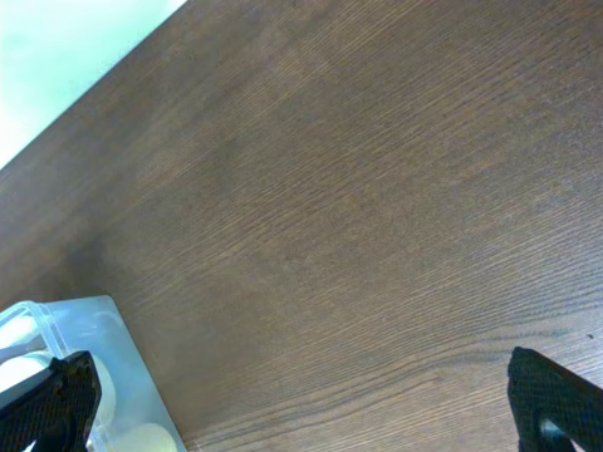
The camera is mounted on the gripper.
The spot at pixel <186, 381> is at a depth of 41 cm.
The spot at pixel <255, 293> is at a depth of 38 cm.
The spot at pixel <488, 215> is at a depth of 31 cm.
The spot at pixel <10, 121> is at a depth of 44 cm.
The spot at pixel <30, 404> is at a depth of 7 cm.
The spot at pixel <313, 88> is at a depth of 36 cm.
